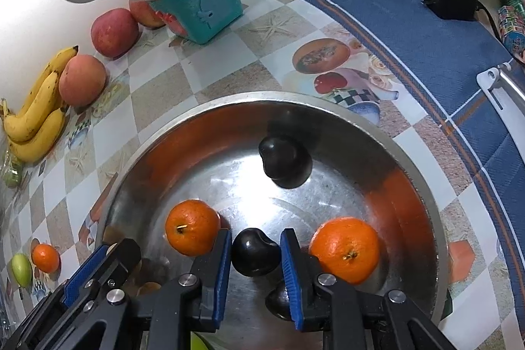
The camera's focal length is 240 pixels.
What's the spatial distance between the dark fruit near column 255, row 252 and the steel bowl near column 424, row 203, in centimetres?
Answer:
I get 9.3 cm.
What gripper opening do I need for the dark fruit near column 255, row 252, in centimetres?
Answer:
2.7 cm, roughly.
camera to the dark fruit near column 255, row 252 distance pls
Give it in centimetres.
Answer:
Looks like 11.4 cm.
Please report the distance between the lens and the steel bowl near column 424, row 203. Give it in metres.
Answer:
The camera is 0.100 m from the steel bowl near column 424, row 203.
